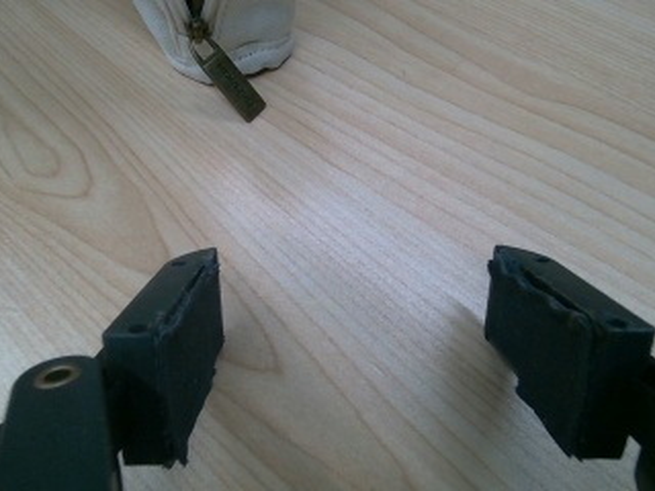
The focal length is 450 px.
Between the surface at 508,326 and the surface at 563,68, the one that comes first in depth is the surface at 508,326.
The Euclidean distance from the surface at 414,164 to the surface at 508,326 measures 0.063 m.
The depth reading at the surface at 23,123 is 0.139 m.
